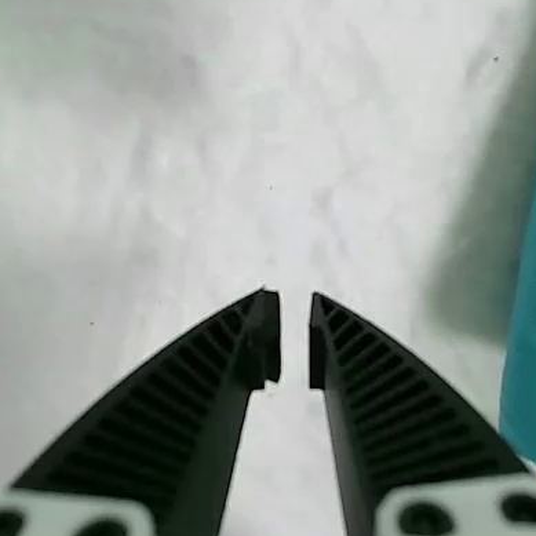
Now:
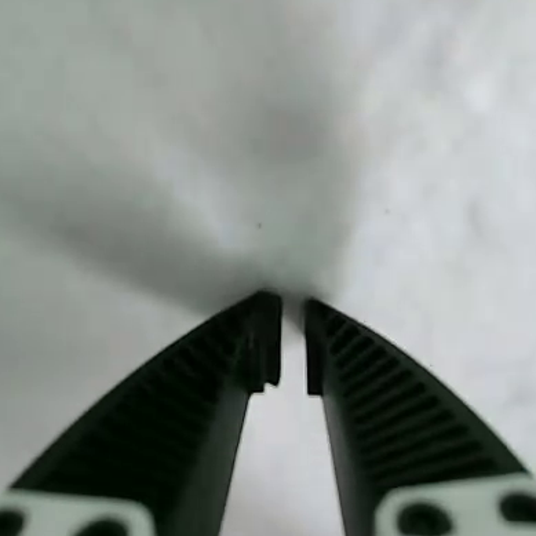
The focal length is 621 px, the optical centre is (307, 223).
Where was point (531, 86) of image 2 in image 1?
[206, 219]
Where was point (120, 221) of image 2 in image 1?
[19, 335]
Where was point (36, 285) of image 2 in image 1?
out of view
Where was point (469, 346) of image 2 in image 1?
hidden
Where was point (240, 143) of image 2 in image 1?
[67, 280]
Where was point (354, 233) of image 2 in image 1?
[151, 317]
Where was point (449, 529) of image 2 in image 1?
on the gripper
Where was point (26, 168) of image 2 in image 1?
out of view
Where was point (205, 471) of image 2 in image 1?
on the gripper
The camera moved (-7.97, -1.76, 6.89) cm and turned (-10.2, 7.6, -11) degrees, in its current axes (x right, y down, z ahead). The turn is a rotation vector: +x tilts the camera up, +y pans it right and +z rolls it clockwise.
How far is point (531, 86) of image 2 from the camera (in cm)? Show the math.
Match in image 1: (206, 219)
Lens distortion: small
Corrected for the turn = (206, 219) rotated by (10.2, -7.6, 11) degrees = (130, 77)
Parallax in x = 130 - 531 = -401 px
Pixels from centre = 130 - 307 = -177 px
Depth = (focal length × move right - pixels from centre × move ahead) / parallax = (621 × (-7.97) - (-177) × 6.89) / (-401) = (-4949.37 - (-1219.53)) / (-401) = -3729.84 / (-401) = 9.3 cm
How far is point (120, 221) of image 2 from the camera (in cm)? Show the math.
Match in image 1: (19, 335)
Lens distortion: small
Corrected for the turn = (19, 335) rotated by (10.2, -7.6, 11) degrees = (-92, 159)
Parallax in x = -92 - 120 = -212 px
Pixels from centre = -92 - 307 = -399 px
Depth = (focal length × move right - pixels from centre × move ahead) / parallax = (621 × (-7.97) - (-399) × 6.89) / (-212) = (-4949.37 - (-2749.11)) / (-212) = -2200.26 / (-212) = 10.4 cm
